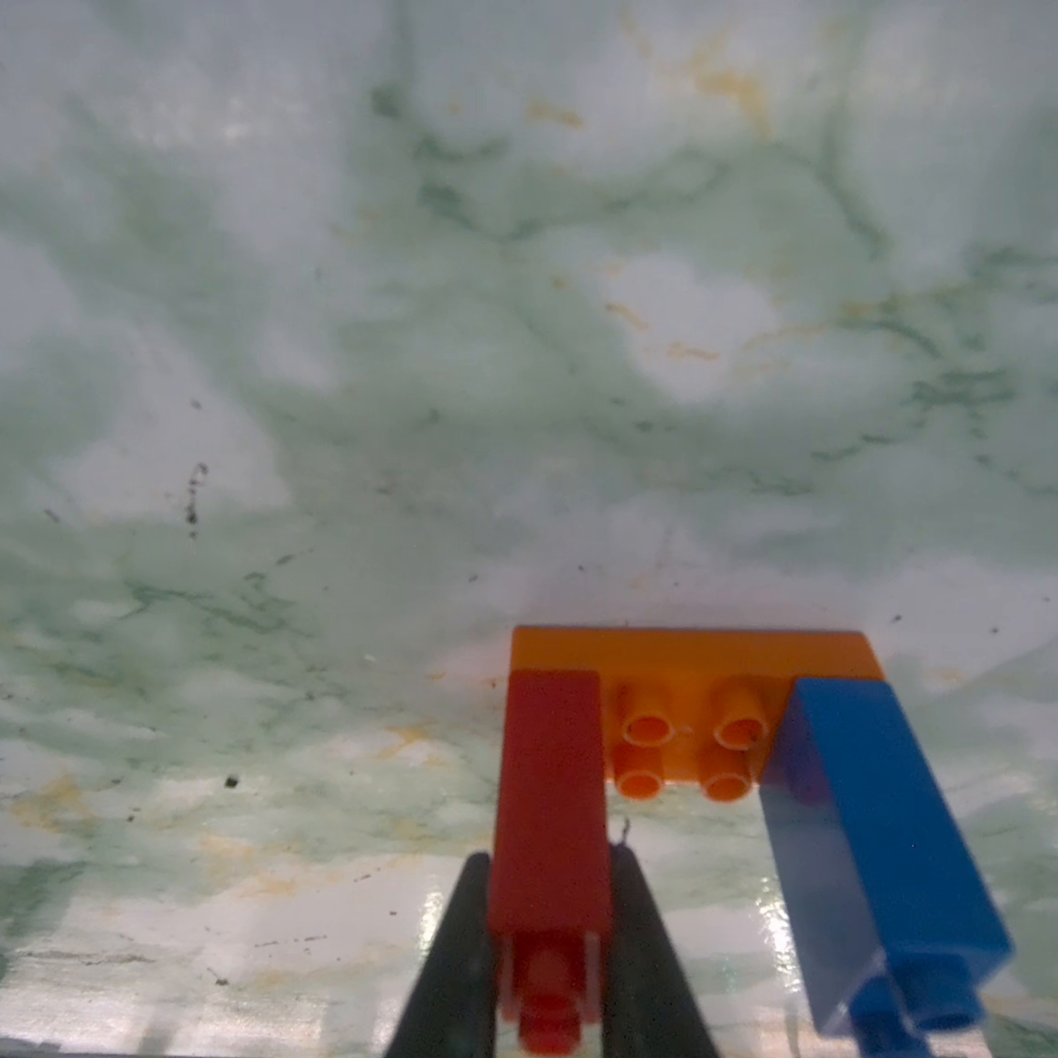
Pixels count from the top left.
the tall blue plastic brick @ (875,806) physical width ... 0.03m
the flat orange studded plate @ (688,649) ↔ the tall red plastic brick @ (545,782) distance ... 0.03m
